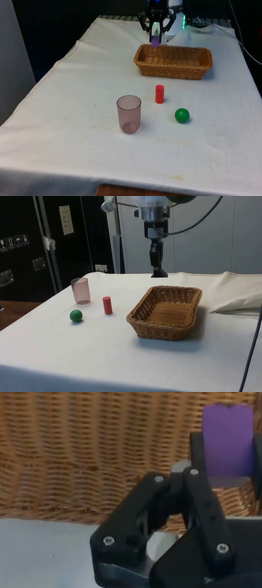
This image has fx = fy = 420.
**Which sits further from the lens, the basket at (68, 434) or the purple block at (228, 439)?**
The basket

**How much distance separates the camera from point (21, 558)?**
About 0.504 m

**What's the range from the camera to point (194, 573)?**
About 0.136 m

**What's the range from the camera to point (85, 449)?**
About 0.397 m

